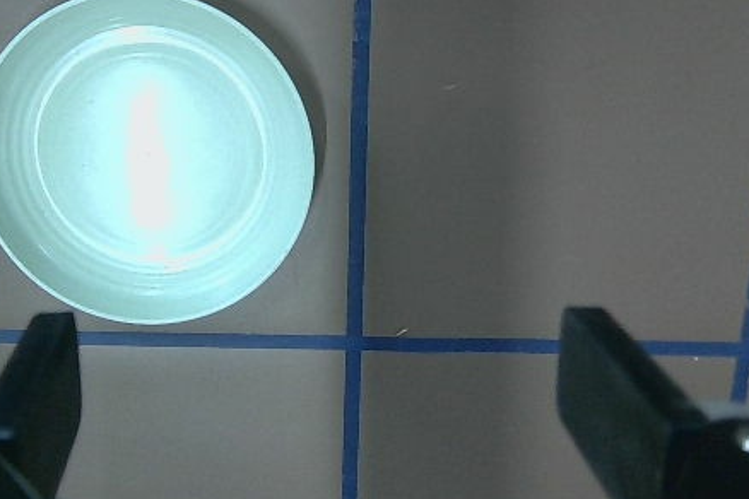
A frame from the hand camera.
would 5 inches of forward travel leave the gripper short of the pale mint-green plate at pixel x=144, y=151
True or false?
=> true
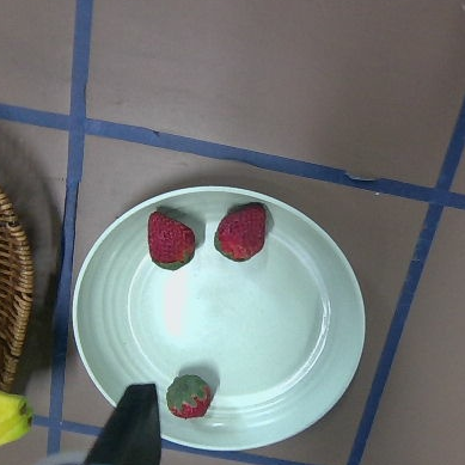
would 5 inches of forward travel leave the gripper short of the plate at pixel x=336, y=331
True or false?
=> true
